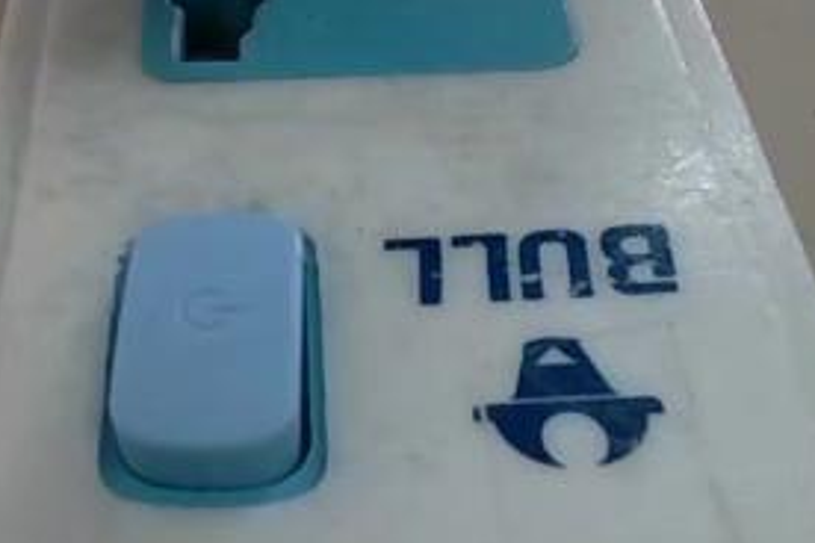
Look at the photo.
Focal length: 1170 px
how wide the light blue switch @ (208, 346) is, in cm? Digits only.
1.1
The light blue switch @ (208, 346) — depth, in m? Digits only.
0.067
